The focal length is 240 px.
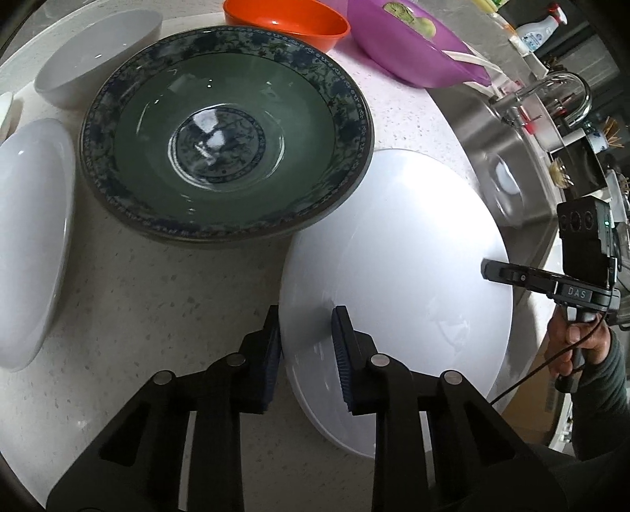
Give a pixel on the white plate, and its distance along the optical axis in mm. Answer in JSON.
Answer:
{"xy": [397, 283], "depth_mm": 143}

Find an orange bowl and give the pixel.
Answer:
(285,21)

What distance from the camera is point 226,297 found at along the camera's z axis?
0.388 ft

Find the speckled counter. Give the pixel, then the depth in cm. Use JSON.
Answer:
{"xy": [165, 315], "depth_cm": 10.6}

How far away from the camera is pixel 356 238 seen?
0.14 metres

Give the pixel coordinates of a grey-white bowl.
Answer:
(94, 51)

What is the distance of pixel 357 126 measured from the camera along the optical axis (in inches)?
4.28

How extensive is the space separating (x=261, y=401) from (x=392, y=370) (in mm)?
41

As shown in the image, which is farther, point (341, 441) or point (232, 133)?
point (232, 133)

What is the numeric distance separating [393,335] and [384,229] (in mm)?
66

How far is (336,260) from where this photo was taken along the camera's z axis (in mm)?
129

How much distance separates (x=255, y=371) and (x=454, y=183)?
0.20 metres

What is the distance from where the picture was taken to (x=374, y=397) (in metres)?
0.06

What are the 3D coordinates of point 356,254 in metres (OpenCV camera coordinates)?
(0.028, 0.001, 0.135)

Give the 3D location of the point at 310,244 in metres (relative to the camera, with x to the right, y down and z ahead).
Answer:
(0.002, -0.004, 0.120)

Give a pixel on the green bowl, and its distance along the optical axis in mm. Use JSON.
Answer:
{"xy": [226, 134], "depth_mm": 127}

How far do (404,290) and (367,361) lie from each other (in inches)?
3.28

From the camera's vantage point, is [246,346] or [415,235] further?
[415,235]

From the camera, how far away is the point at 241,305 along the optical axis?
120 millimetres

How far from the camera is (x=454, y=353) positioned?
0.15 metres

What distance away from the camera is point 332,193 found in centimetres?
9.3

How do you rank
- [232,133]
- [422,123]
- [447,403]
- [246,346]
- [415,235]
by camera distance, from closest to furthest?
[447,403]
[246,346]
[232,133]
[415,235]
[422,123]

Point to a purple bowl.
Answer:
(409, 47)
